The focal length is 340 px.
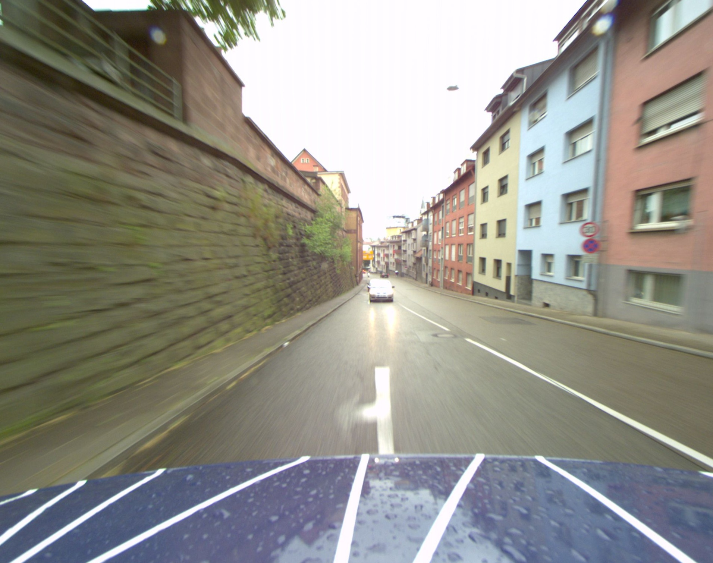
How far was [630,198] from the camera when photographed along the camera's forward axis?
11.2 meters

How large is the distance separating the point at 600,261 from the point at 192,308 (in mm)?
13940

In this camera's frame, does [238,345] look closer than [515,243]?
Yes

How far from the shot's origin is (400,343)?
849 cm

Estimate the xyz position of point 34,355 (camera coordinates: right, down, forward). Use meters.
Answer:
(-3.31, 0.76, 3.60)

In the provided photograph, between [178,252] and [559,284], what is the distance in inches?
613

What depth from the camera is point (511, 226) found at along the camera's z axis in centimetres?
2097

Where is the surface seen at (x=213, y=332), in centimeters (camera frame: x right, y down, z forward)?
(-299, 108, 721)

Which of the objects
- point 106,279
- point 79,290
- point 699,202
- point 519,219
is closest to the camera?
point 79,290

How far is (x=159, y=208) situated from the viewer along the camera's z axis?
6.19 meters

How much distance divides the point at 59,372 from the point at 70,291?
3.14ft

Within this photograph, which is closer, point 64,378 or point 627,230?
point 64,378

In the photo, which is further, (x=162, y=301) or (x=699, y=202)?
(x=699, y=202)

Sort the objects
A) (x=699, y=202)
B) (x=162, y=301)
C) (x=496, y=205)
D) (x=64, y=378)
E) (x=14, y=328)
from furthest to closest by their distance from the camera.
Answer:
(x=496, y=205), (x=699, y=202), (x=162, y=301), (x=64, y=378), (x=14, y=328)

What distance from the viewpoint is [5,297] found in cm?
344

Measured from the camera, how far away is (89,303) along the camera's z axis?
4388mm

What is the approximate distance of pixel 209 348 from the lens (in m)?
6.99

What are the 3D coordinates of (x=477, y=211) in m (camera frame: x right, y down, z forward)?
(10.37, -5.92, 28.72)

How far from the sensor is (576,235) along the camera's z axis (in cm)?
1414

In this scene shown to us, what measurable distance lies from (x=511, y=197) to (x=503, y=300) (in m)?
6.72

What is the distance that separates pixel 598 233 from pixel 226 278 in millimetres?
12863

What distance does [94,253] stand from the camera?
182 inches

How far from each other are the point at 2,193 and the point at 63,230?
2.21 ft
